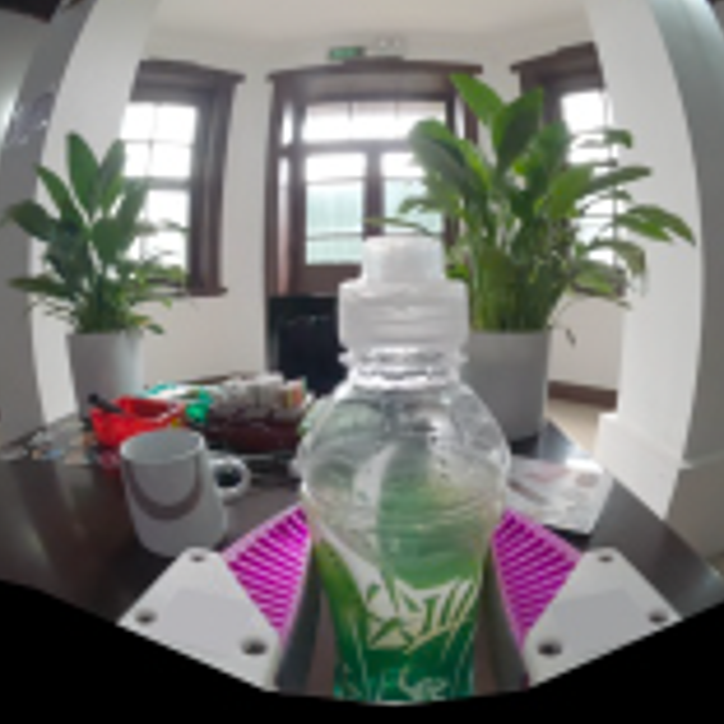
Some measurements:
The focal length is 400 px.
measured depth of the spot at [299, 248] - 3.80 m
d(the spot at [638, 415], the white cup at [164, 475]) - 1.32 m
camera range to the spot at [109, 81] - 1.08 m
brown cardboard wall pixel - Not in the image
